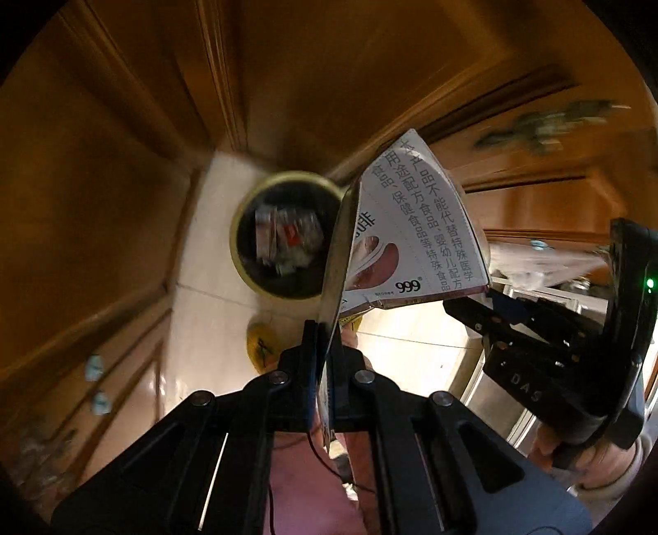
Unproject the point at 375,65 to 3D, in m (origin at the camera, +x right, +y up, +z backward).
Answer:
(0.040, 0.152, -0.149)

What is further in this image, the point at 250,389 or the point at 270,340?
the point at 270,340

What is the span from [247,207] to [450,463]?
507mm

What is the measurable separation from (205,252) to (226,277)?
3.43 inches

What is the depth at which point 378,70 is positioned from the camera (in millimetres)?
154

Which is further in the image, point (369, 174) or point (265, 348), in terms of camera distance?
point (265, 348)

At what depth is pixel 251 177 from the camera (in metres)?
0.608

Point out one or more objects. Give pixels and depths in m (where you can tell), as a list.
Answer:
- pale tiled floor [206, 313]: 0.621 m
- flattened white carton [415, 231]
- round trash bin [241, 247]

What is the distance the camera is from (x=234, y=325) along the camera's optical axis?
64.6 cm

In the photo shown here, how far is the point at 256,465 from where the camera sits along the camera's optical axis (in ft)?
0.141

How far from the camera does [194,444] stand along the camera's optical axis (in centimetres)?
4.7

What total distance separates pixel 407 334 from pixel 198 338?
2.184 feet

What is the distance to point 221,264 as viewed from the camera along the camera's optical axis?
62.3 cm

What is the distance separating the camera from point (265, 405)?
0.216ft

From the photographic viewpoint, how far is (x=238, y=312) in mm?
647

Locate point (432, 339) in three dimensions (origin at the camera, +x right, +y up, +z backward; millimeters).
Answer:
(403, -282, -851)

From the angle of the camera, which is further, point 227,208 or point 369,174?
point 227,208

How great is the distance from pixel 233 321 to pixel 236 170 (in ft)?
1.313
